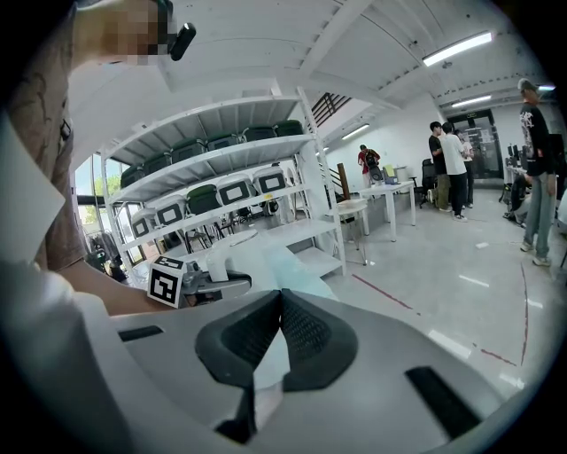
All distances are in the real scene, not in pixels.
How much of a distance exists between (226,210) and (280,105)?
1.158 metres

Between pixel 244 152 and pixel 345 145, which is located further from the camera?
pixel 345 145

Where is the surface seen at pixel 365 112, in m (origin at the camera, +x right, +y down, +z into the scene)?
(2.183, -3.010, 2.622)

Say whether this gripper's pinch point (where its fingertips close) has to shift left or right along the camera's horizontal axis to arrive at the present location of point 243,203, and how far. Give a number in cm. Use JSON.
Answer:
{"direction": "left", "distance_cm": 30.3}

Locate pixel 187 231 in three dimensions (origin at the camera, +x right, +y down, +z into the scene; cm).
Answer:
(-156.7, 12.0, 190.0)

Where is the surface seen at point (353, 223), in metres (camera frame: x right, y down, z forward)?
(1.183, -0.010, 2.143)

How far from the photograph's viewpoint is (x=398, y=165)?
3.148 meters

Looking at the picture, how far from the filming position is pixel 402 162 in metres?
2.978

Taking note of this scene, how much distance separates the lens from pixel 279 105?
106.2cm

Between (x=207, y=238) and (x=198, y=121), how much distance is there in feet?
9.425

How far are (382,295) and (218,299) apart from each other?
130.4 cm

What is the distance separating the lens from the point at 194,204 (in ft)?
3.333

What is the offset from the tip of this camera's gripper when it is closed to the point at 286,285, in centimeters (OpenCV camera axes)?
(1.8, 19.5, 40.5)

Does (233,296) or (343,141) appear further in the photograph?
(343,141)

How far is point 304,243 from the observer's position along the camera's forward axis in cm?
189.7

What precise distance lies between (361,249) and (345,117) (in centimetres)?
380.7

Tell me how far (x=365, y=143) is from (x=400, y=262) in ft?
14.869

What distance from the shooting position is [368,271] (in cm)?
128.2

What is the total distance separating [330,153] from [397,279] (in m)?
5.975

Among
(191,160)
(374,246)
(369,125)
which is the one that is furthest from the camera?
(369,125)

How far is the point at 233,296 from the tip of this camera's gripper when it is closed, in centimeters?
17.2

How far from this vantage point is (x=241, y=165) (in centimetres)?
140.1

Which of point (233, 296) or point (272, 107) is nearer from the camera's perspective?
point (233, 296)

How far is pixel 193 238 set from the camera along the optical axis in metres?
2.058

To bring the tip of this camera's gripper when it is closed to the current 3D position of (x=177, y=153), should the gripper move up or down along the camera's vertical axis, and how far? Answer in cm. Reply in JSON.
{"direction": "up", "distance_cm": 63.5}

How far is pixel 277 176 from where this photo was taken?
47.16 inches

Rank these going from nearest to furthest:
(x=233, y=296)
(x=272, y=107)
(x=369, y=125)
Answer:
(x=233, y=296) < (x=272, y=107) < (x=369, y=125)
